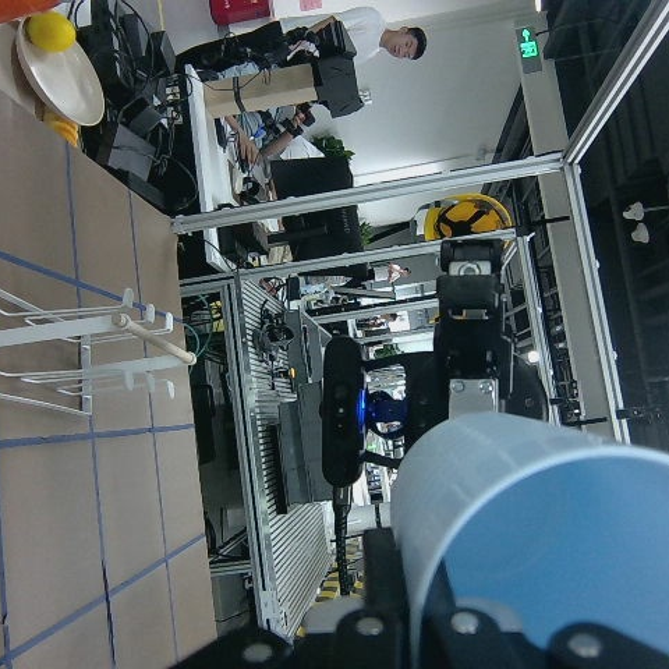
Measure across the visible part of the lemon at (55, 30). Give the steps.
True size ≈ 7.5 cm
Opposite edges: (28, 36), (73, 27)
Size in pixels = √((73 - 28)² + (36 - 27)²) = 46 px
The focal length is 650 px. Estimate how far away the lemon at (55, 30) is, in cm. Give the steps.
Distance from the camera = focal length × true size / size in pixels = 650 × 7.5 / 46 = 106.0 cm
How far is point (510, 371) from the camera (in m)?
0.28
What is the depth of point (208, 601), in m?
1.39
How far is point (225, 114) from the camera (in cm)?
235.5
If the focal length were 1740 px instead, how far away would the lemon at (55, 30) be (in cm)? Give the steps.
Distance from the camera = focal length × true size / size in pixels = 1740 × 7.5 / 46 = 283.7 cm
